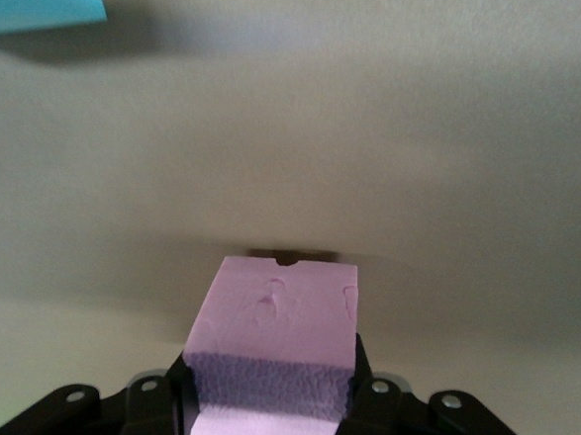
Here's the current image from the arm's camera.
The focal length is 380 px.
- the pink block near (278, 313) depth (from camera): 143 mm
- farther one between the loose light blue block near (41, 2) and point (274, 29): point (274, 29)
- distance point (19, 327) to the pink block near (278, 313): 172 mm
- point (115, 143)-point (294, 0) closer to camera: point (294, 0)
- point (19, 327) depth (from camera): 221 mm
- farther of point (324, 78) and point (453, 259): point (453, 259)
- point (45, 153) camera distance: 171 mm
